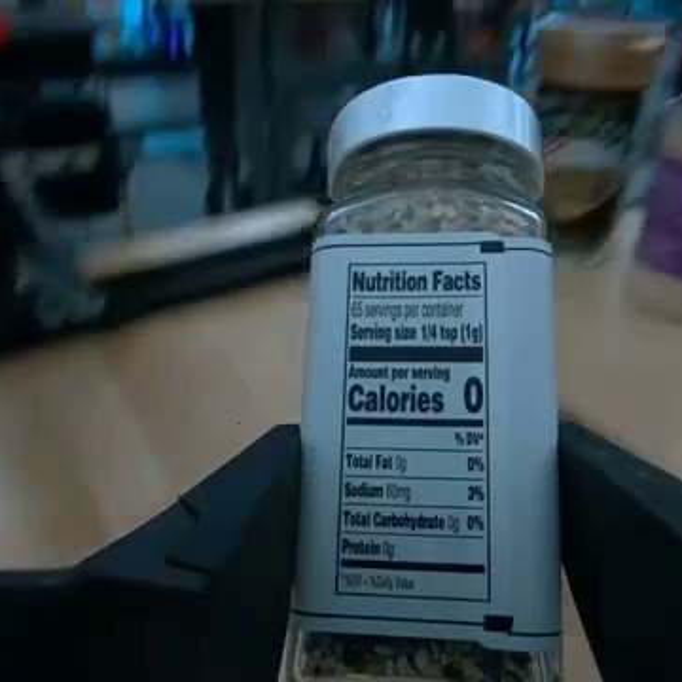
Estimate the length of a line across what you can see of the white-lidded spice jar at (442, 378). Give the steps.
Actual span ≈ 3.9 cm
Opposite edges: (305, 377), (553, 379)
Span in pixels = √((553 − 305)² + (379 − 377)²) = 248 px
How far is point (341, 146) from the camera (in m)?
0.113
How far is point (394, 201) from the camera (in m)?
0.104
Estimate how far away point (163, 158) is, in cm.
286.5
